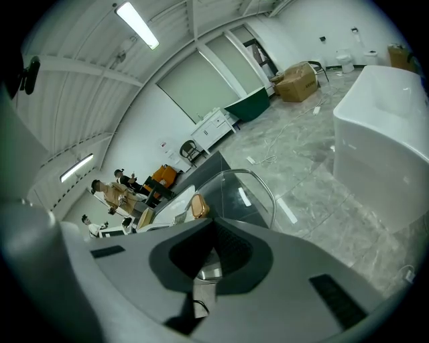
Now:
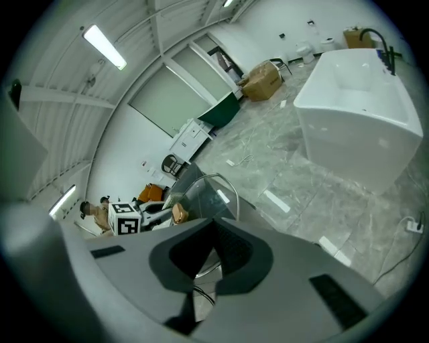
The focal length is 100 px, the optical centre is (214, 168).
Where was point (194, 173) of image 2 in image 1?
[217, 164]
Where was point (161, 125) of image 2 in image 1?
[186, 110]
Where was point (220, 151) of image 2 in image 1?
[242, 146]
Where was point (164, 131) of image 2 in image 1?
[188, 116]
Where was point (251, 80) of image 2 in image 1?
[286, 79]
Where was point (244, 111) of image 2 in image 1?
[273, 109]
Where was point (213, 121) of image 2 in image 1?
[239, 114]
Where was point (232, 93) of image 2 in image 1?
[263, 88]
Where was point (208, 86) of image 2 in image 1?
[240, 77]
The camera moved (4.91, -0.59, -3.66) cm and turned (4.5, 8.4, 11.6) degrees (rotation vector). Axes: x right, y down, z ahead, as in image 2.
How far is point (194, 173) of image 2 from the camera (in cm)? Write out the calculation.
Same point in image 1: (217, 164)
Lens distortion: small
Without the rotation = (217, 164) rotated by (-4.5, -8.4, -11.6) degrees = (202, 173)
Disparity in x = 202 - 194 = 8 px, too small to triangulate
Depth ≈ 49.3 cm
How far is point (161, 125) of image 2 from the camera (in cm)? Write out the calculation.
Same point in image 1: (186, 110)
Lens distortion: too large to triangulate
Depth ≈ 271.0 cm
